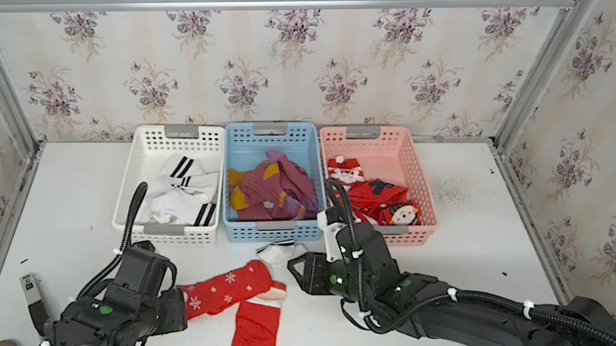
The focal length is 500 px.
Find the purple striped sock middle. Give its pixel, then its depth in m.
(278, 189), 1.028 m
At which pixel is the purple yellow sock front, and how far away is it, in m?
(243, 197), 1.077 m
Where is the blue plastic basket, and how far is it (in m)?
(271, 169), 1.051 m
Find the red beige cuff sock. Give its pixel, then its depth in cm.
(274, 296), 95.3 cm
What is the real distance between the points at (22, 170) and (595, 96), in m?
1.263
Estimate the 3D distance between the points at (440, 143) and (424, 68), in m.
0.207
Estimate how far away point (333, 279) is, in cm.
77.5
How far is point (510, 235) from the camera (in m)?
1.064
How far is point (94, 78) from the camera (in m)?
1.120
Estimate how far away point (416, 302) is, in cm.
63.2
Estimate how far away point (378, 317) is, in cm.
67.3
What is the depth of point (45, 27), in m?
1.016
